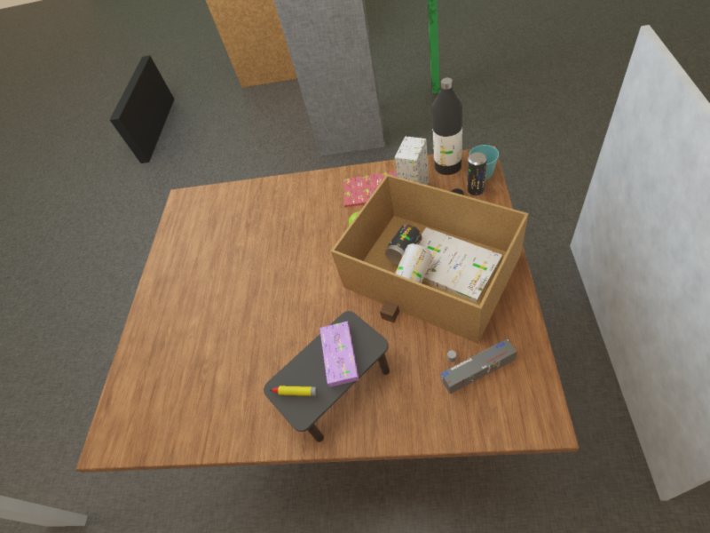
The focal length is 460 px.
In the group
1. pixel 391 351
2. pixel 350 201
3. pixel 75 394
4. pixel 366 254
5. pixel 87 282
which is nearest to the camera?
pixel 391 351

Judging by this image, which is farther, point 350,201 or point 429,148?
point 429,148

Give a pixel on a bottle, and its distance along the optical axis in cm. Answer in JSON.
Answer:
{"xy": [447, 130], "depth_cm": 134.5}

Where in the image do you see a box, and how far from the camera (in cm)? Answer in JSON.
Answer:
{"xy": [338, 354], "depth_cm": 101.6}

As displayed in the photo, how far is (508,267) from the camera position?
113.5 centimetres

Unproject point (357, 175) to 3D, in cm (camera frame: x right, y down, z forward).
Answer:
(0.8, -31.2, 156.3)

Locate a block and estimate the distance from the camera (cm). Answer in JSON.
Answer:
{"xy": [390, 311], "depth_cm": 118.4}

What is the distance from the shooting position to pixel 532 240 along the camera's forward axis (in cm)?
202.9

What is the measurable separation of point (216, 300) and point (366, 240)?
482 millimetres

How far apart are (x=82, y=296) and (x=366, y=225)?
176.9 centimetres

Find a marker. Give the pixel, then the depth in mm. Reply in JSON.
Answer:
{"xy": [295, 391], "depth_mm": 986}

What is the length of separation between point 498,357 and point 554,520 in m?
0.73

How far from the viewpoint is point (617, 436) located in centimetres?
151.3

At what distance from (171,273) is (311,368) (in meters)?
0.67

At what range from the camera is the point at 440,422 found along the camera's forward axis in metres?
1.03

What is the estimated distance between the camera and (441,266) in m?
1.25

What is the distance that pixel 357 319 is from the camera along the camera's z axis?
3.561 ft

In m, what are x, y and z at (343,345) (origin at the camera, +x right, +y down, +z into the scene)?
(-0.027, 0.177, 1.028)

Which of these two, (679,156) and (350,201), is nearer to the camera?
(679,156)

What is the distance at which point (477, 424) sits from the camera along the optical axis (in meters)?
1.02

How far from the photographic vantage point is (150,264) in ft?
4.88
